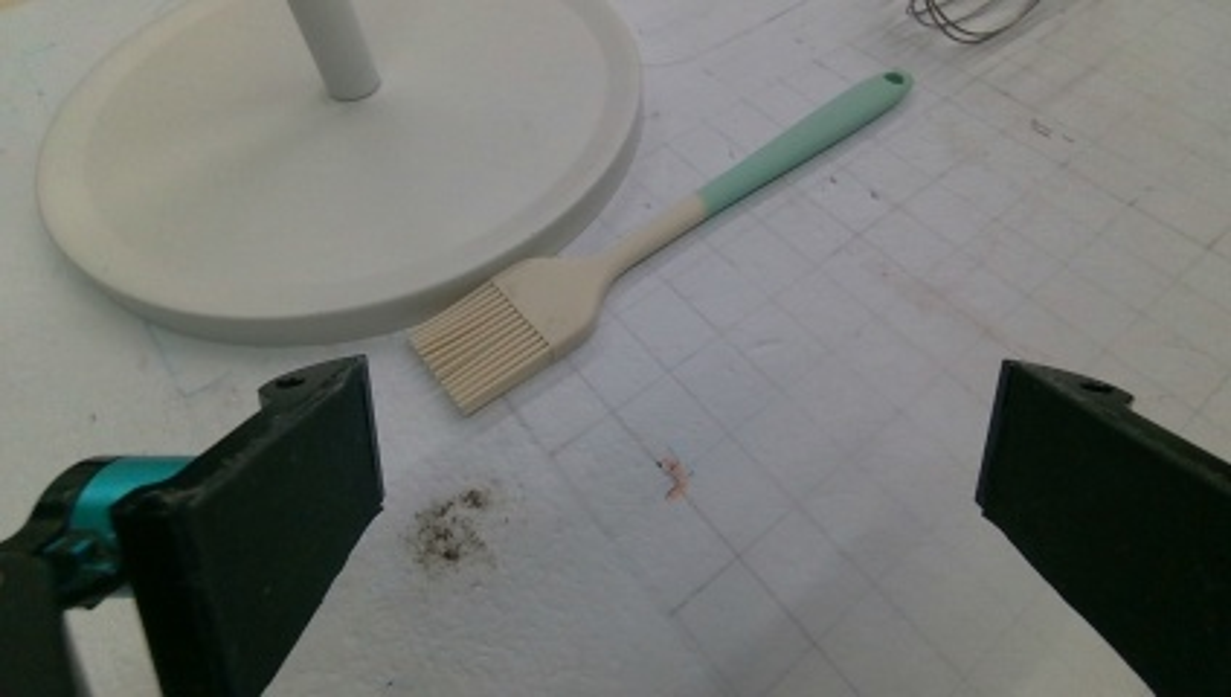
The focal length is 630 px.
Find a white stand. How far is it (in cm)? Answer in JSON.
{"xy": [280, 213], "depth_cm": 19.4}
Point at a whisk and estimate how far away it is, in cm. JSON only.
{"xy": [968, 27], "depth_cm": 25.8}
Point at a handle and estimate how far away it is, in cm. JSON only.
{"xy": [852, 108], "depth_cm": 22.3}
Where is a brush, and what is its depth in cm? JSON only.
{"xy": [524, 318], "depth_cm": 17.5}
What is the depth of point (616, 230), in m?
0.200
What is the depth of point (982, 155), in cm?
21.6
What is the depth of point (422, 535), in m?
0.148
